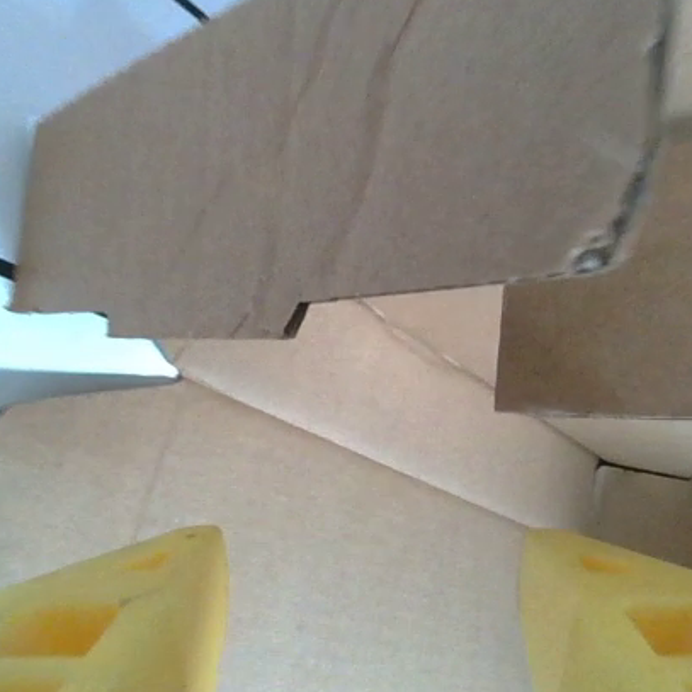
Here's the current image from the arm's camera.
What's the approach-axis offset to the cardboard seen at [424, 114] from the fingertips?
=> 0.006 m
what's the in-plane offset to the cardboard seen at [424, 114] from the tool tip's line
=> 0.005 m right, 0.059 m up
